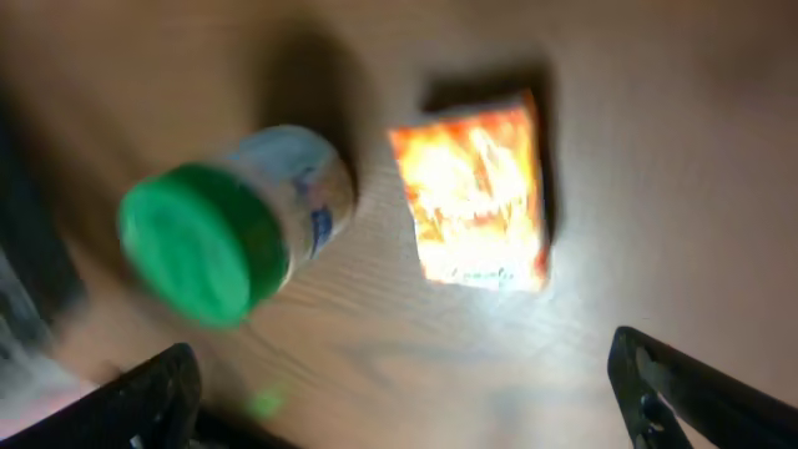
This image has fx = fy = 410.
**Question:** Does the width of the box exceed 3 cm?
A) Yes
B) No
**Answer:** A)

**Question:** Please report the distance between the lens and the box.
A) 26.1 cm
B) 15.2 cm
**Answer:** B)

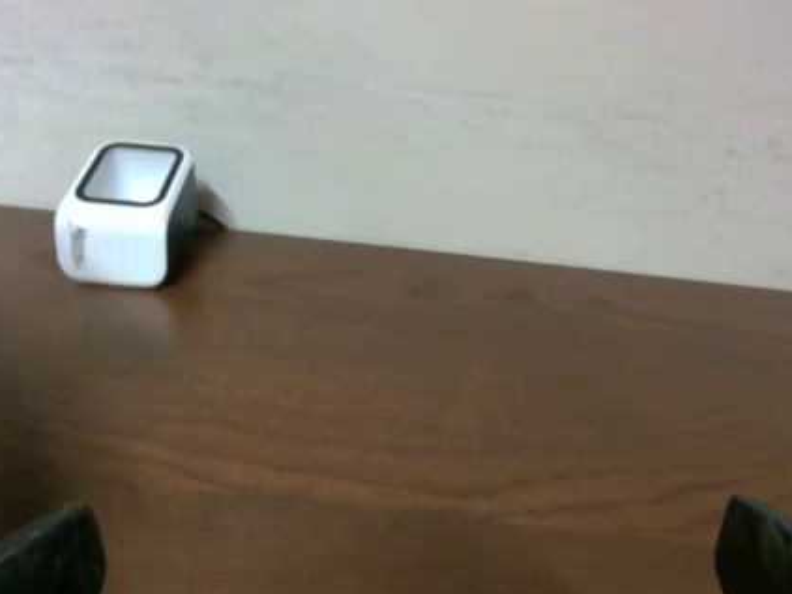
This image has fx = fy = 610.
**Question:** Does the width of the white scanner exceed 5.5 cm?
A) Yes
B) No
**Answer:** A)

**Question:** Please report the distance between the lens and the white scanner.
A) 28.8 cm
B) 45.9 cm
**Answer:** B)

